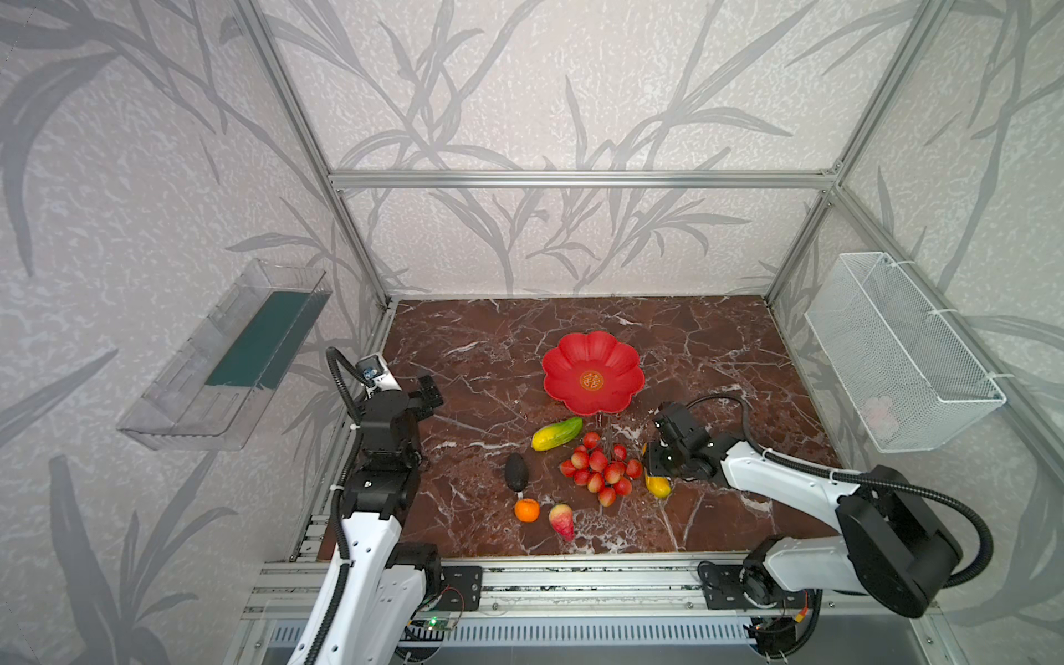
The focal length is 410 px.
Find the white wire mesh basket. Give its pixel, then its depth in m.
(894, 389), 0.802 m
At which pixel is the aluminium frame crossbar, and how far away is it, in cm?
(787, 179), 97.0 cm
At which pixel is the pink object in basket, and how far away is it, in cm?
(878, 415), 76.0 cm
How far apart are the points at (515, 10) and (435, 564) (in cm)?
97.2
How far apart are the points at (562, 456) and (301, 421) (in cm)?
58.5
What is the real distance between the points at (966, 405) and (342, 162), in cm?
126.0
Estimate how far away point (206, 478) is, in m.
0.66
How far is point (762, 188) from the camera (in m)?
1.01
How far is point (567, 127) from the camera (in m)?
0.90
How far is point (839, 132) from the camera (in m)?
0.91
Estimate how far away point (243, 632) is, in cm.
71.8
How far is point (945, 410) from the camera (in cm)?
60.9
